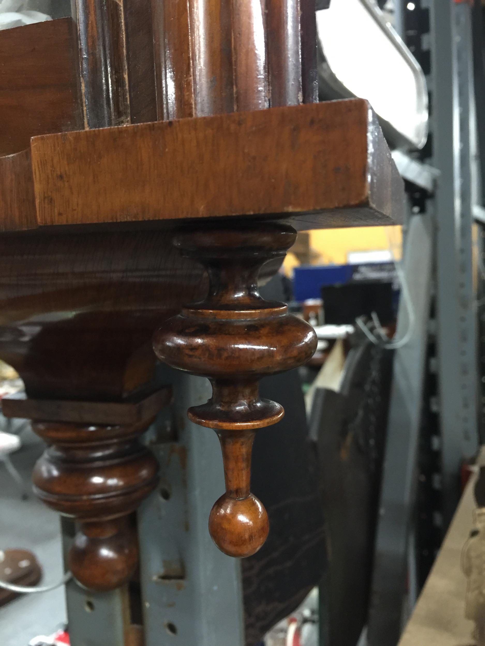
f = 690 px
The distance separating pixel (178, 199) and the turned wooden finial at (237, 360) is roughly 45 millimetres.
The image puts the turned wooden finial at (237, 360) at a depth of 185 millimetres.
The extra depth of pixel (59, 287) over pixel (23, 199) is 57 millimetres.
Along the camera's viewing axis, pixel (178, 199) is 170 millimetres out.
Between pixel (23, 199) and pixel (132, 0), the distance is 69 millimetres.
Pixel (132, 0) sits 204 millimetres from the camera.
